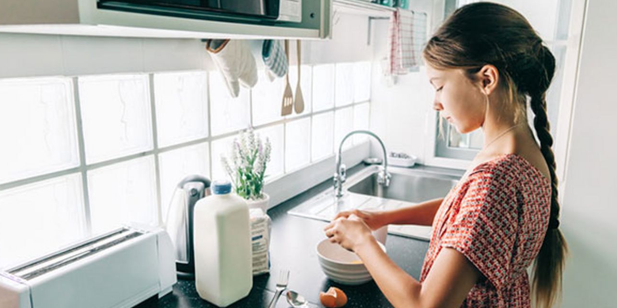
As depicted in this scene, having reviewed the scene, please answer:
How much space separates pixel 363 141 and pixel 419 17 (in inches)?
28.8

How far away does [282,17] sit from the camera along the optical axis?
1.00m

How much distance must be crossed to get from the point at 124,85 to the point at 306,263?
2.34 feet

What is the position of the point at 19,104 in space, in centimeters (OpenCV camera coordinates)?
(-64, -11, 103)

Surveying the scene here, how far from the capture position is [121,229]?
1144 millimetres

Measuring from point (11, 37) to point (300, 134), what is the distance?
4.36 ft

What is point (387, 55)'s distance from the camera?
255cm

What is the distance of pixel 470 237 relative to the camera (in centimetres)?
74

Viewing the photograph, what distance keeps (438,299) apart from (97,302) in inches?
27.1

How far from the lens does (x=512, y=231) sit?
777mm

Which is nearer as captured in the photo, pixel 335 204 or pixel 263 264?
pixel 263 264

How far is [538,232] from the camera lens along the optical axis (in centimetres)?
85

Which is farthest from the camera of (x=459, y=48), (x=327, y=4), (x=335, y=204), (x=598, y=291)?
(x=335, y=204)

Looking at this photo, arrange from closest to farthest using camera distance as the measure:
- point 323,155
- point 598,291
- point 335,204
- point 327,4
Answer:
1. point 327,4
2. point 598,291
3. point 335,204
4. point 323,155

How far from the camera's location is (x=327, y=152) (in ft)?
7.84

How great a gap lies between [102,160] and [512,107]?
96cm

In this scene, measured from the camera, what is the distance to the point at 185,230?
48.0 inches

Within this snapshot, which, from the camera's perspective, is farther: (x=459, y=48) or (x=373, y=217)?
(x=373, y=217)

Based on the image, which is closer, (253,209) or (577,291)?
(253,209)

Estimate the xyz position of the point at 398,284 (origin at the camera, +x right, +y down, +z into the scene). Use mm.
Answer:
(156, 227, 822)

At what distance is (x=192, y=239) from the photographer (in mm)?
1221

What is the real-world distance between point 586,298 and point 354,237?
117cm

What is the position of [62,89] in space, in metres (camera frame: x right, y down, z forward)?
(-0.57, -0.15, 1.10)
